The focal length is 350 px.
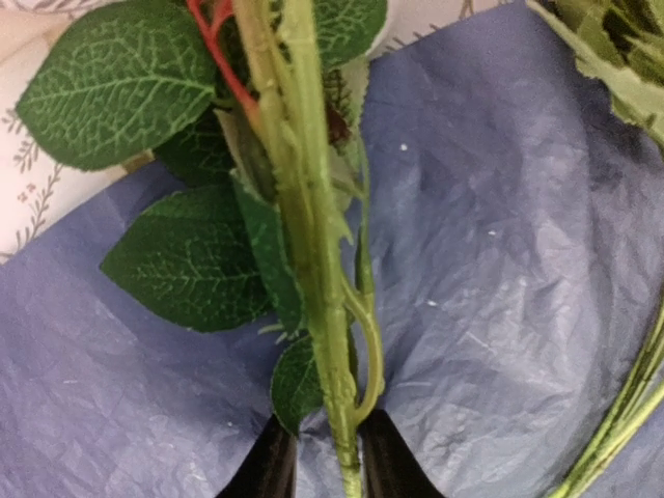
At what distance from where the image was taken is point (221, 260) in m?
0.066

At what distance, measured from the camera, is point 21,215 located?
0.212ft

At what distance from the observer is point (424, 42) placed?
0.072m

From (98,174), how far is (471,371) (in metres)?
0.111

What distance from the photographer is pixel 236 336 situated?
81 millimetres

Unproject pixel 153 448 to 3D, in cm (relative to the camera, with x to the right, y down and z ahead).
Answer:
(-5.3, 6.1, 8.5)

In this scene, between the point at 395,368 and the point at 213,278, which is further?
the point at 395,368

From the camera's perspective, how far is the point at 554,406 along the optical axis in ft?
0.372

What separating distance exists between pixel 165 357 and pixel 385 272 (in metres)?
0.058

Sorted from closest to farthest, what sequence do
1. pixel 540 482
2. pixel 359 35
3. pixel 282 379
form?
pixel 359 35 < pixel 282 379 < pixel 540 482

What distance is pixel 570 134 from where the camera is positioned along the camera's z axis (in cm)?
8.4

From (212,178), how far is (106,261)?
33 millimetres

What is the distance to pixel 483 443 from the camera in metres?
0.106

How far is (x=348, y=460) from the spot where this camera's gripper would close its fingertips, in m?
0.013

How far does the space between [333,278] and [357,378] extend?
36mm

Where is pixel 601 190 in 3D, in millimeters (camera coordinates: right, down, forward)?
(90, -18, 92)

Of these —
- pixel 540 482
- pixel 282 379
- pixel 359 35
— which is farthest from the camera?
pixel 540 482

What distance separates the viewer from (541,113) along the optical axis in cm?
8.1

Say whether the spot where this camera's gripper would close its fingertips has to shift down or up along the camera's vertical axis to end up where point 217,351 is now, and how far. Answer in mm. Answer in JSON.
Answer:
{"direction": "up", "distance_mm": 26}

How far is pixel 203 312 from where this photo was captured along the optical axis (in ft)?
0.224

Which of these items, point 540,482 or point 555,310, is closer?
point 555,310

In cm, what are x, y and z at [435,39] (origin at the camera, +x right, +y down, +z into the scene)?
(2.5, -4.8, 7.2)

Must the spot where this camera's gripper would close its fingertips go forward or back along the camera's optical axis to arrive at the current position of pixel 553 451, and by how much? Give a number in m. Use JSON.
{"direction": "forward", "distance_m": 0.034}

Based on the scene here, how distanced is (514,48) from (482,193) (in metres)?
0.041

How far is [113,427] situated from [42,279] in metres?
0.048

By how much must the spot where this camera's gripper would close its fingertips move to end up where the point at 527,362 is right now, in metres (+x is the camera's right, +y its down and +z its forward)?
(0.065, -0.013, 0.005)

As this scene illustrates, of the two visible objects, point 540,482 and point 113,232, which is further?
point 540,482
